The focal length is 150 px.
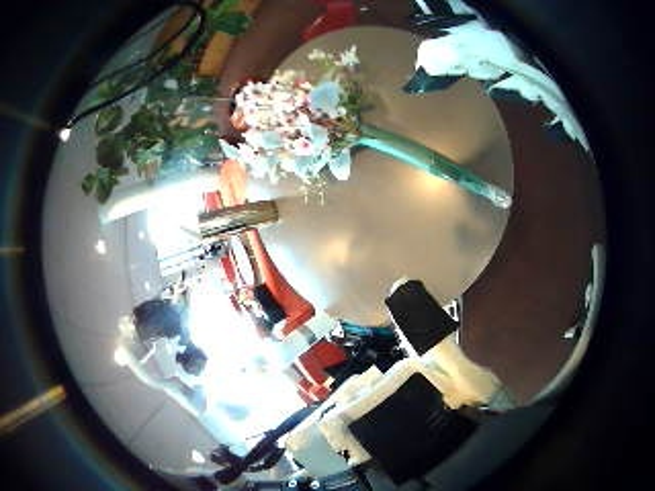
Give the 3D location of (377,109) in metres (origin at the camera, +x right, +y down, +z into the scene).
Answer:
(0.103, -0.250, 0.222)

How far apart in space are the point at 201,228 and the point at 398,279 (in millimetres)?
553

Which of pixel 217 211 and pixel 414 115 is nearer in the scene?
pixel 414 115

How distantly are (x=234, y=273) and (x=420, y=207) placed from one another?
4215 millimetres

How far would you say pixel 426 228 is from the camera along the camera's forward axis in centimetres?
24.2

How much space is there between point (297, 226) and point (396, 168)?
0.35 meters

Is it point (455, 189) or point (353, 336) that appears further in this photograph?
point (353, 336)

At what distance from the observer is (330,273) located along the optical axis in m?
0.47

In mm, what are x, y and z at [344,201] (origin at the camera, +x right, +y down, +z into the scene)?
(52, -94, 351)

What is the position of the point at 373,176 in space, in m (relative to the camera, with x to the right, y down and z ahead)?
(0.101, -0.129, 0.284)

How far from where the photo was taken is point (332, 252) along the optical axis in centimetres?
43.0

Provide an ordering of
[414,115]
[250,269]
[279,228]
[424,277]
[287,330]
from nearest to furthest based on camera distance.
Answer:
[414,115]
[424,277]
[279,228]
[287,330]
[250,269]

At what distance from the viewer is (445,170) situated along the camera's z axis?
17.5cm

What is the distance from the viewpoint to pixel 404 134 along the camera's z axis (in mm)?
212

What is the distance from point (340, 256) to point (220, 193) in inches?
145.02

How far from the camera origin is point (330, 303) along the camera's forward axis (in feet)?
1.68

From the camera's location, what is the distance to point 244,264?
92.66 inches

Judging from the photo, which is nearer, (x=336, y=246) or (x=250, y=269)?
(x=336, y=246)

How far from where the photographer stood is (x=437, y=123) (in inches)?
6.58

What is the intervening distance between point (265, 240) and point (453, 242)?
72.7 cm

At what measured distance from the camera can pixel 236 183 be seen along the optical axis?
5.747ft

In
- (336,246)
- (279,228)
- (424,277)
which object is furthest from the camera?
(279,228)

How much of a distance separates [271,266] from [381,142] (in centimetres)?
115.2
